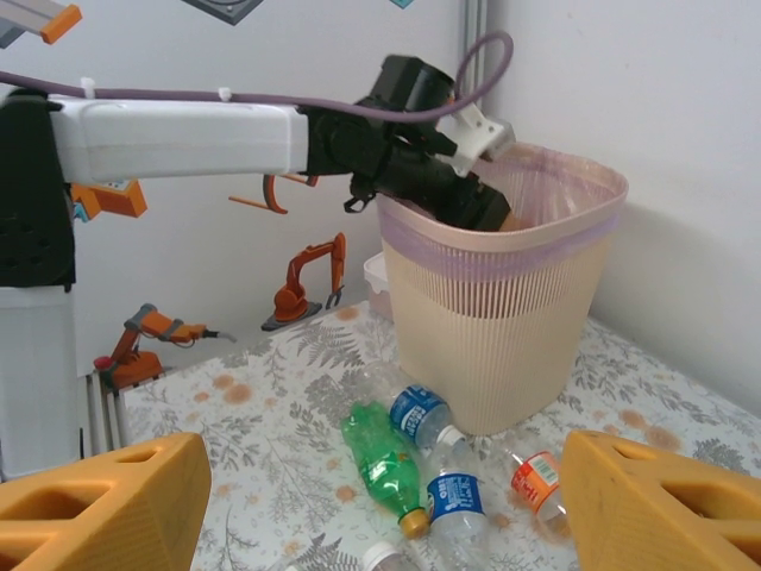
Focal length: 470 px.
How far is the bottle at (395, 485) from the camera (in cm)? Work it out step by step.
Actual size: about 16.8 cm
Opposite edges: (358, 403), (419, 536)
Apparent size = sqrt((419 - 358)^2 + (536 - 403)^2) = 146 px
Distance from the camera = focal length * actual size / apparent size = 470 * 16.8 / 146 = 54.1 cm
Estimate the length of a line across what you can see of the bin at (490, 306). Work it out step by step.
Actual size: about 25.0 cm
Opposite edges: (383, 250), (586, 314)
Apparent size = sqrt((586 - 383)^2 + (314 - 250)^2) = 213 px
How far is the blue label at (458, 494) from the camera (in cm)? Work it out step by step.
Actual size: about 5.1 cm
Opposite edges: (428, 499), (478, 491)
Apparent size = sqrt((478 - 428)^2 + (499 - 491)^2) = 51 px
Distance from the camera = focal length * actual size / apparent size = 470 * 5.1 / 51 = 47.0 cm
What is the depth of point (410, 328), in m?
0.598
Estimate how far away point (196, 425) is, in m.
0.644
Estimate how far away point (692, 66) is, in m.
0.586
